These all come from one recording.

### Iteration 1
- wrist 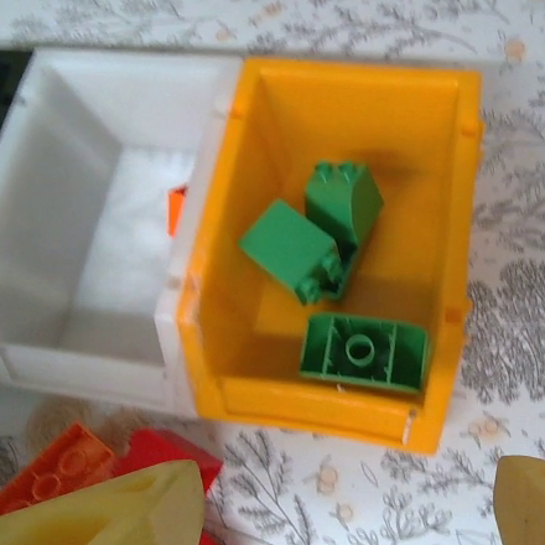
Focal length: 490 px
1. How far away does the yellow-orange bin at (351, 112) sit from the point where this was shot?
25.5cm

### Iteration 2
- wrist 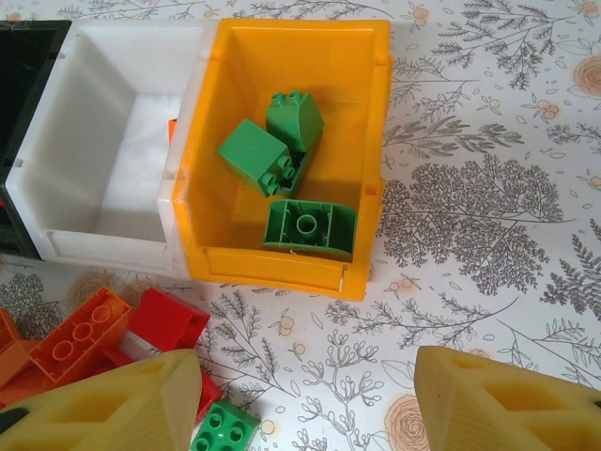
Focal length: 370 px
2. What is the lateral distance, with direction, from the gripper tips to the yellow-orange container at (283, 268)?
Left: 1.3cm

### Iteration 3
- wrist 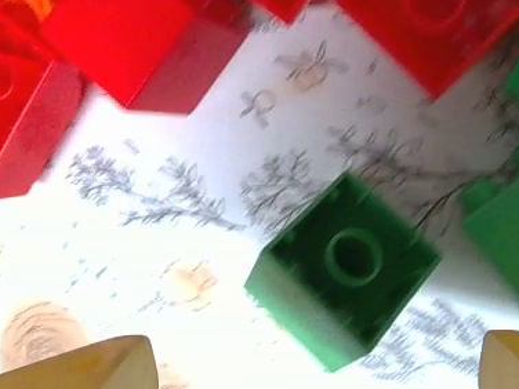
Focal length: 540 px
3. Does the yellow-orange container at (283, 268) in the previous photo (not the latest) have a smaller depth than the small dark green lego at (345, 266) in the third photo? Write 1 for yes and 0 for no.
0
